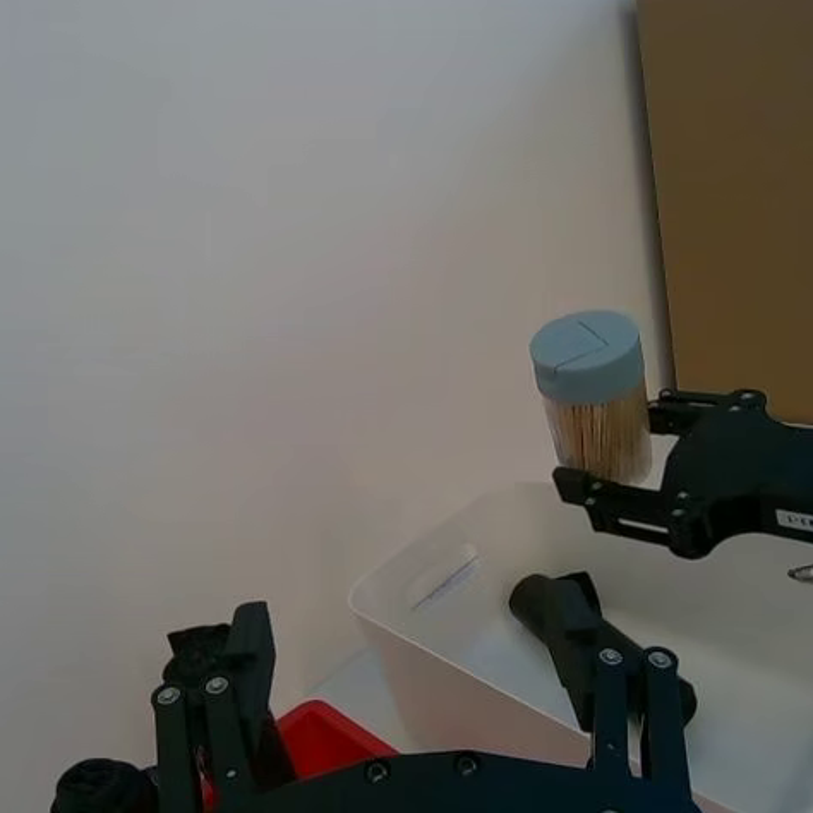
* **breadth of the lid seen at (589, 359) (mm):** 47
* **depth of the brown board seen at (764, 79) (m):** 0.661
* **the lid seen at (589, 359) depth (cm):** 30.5
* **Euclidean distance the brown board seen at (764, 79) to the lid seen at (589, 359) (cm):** 54.2
